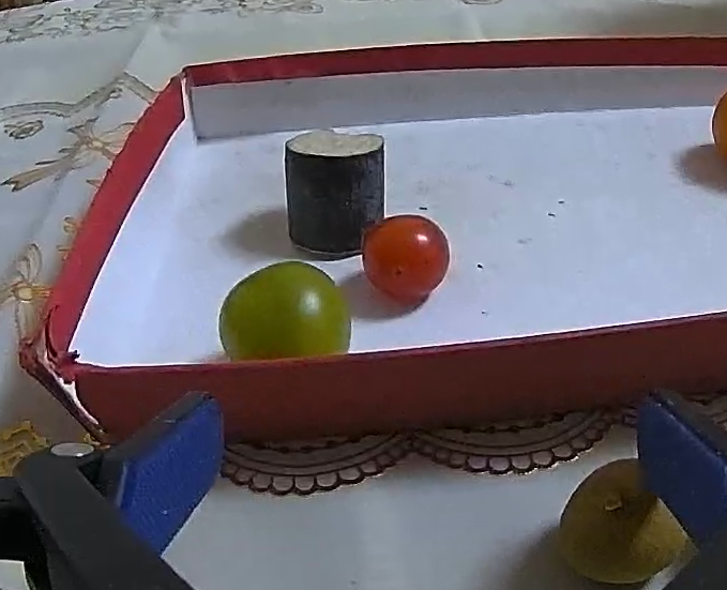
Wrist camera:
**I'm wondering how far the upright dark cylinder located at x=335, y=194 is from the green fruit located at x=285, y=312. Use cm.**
7.2 centimeters.

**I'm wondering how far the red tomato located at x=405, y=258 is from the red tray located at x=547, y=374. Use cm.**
6.5 centimeters.

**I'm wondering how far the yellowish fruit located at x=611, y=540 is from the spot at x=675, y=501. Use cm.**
3.7 centimeters.

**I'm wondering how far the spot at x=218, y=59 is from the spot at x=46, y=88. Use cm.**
10.4 centimeters.

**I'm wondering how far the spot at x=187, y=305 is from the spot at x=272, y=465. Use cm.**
7.4 centimeters.

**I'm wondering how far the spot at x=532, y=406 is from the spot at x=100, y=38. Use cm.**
42.1 centimeters.

